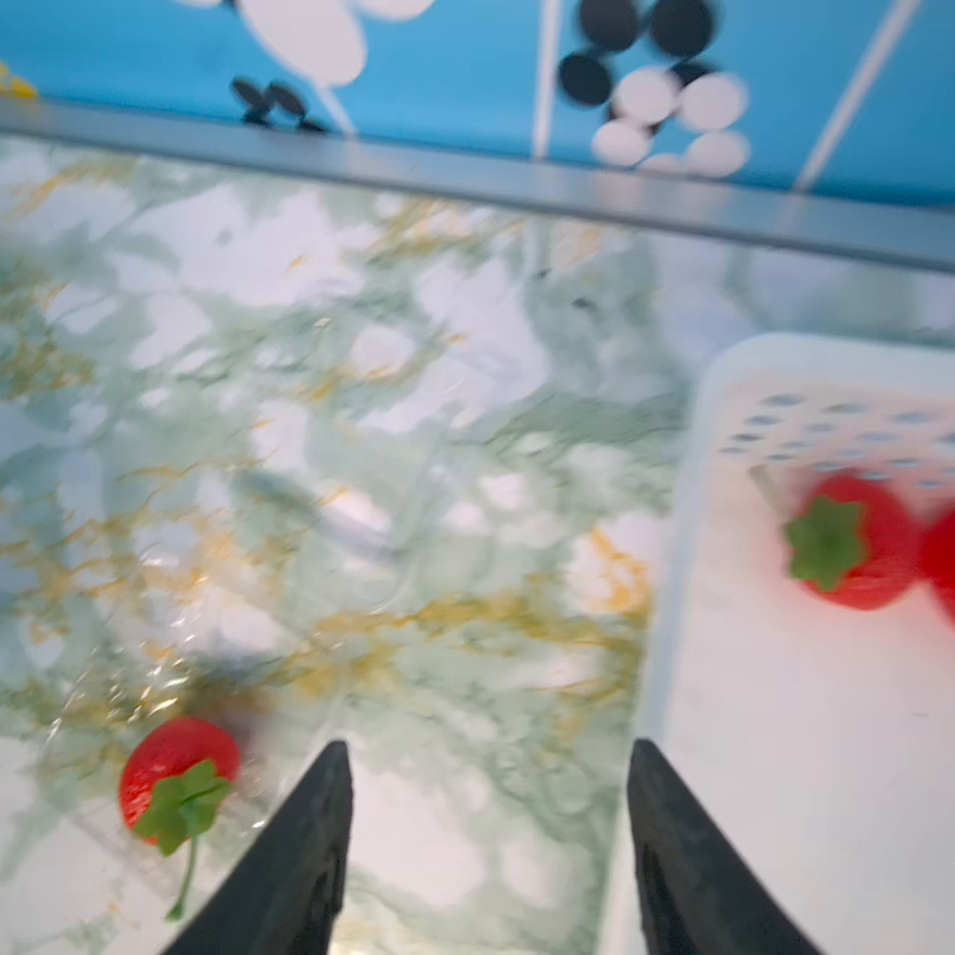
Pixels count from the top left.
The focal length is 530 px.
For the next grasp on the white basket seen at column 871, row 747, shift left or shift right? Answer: Relative to the end effector, the white basket seen at column 871, row 747 falls on the right.
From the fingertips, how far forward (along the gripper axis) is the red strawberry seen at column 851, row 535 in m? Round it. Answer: Projected onto the approach axis, the distance from the fingertips to the red strawberry seen at column 851, row 535 comes to 0.08 meters.
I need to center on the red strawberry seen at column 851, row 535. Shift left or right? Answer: In this image, the red strawberry seen at column 851, row 535 sits on the gripper's right.
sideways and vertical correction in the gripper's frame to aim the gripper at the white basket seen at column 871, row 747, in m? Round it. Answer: The sideways and vertical offset from the gripper's axis to the white basket seen at column 871, row 747 is 0.13 meters to the right and 0.07 meters down.
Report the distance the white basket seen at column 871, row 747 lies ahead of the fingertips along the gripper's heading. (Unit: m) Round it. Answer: In the gripper's forward direction, the gap from the tips to the white basket seen at column 871, row 747 measures 0.06 meters.
